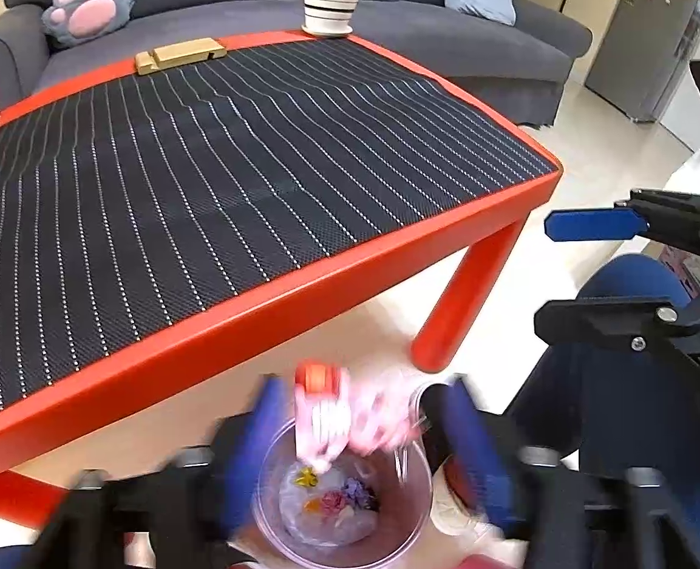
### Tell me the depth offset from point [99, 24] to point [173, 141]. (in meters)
I'd say -0.343 m.

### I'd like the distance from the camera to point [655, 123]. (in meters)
About 2.741 m from the camera.

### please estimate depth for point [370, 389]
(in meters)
Close to 0.115 m.

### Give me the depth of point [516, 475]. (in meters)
I'd say 0.069 m.

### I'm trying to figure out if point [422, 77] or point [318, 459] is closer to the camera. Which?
It looks like point [318, 459] is nearer.

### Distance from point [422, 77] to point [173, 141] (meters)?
approx 0.350 m

